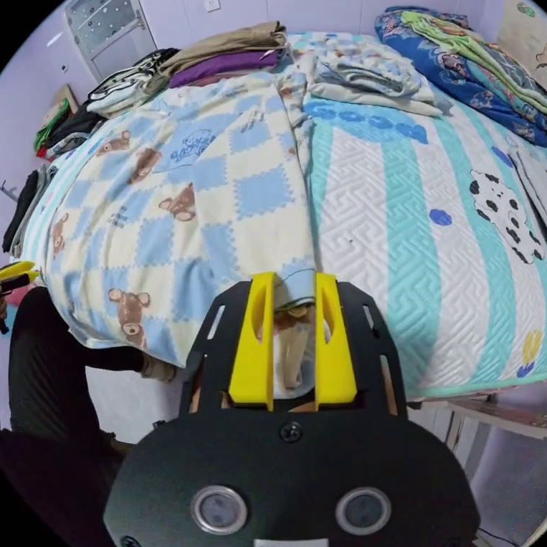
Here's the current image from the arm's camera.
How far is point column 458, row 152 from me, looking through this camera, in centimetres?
23.4 cm.
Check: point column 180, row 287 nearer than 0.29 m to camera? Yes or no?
Yes.
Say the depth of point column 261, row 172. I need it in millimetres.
237 mm.
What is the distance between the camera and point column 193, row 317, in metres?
0.206 m.
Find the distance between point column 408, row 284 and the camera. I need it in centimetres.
17.2 cm.
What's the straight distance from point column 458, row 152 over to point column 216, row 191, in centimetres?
43.4 cm.
